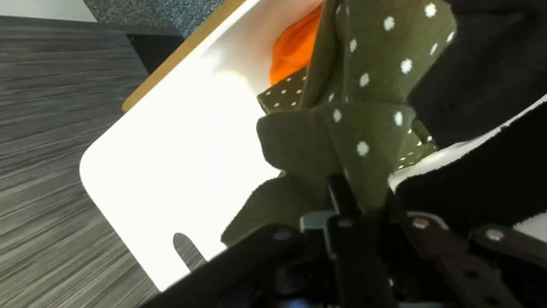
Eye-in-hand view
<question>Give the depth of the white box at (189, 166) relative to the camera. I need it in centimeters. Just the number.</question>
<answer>45</answer>
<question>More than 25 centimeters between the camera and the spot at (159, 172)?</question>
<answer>yes</answer>
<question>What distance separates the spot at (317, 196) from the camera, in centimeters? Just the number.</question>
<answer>17</answer>
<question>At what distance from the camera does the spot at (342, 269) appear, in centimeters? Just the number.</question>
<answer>10</answer>
